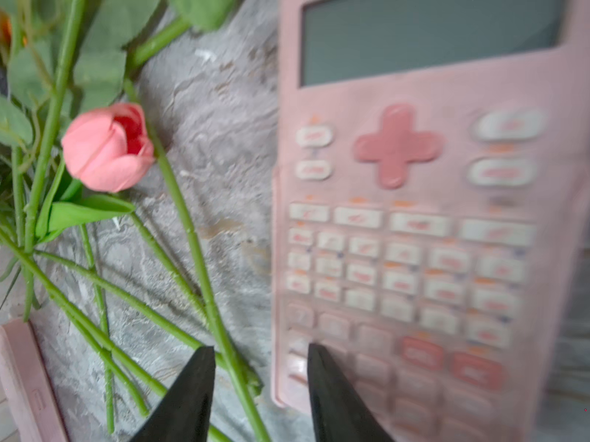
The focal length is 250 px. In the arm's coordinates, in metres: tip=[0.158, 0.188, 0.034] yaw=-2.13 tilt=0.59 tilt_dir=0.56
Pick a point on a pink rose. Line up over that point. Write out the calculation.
Pink rose: pixel (108, 149)
Spot straight below the gripper: (277, 341)
Offset right in the picture ≈ -0.080 m
Offset up in the picture ≈ 0.074 m
Picture right, in the arm's axes = (cos(yaw), sin(yaw)) = (cos(-2.13), sin(-2.13)) = (-0.531, -0.848)
Picture up, in the arm's axes = (-sin(yaw), cos(yaw)) = (0.848, -0.531)
Move = offset right × picture right + offset up × picture up = -0.080 × (-0.531, -0.848) + 0.074 × (0.848, -0.531) = (0.105, 0.029) m
Target = tip + move = (0.158, 0.188) + (0.105, 0.029) = (0.263, 0.217) m
Length of the move = √(0.105² + 0.029²) = 0.109 m
Lined up before moving (within 0.02 m)? 0.109 ≥ 0.02, so no
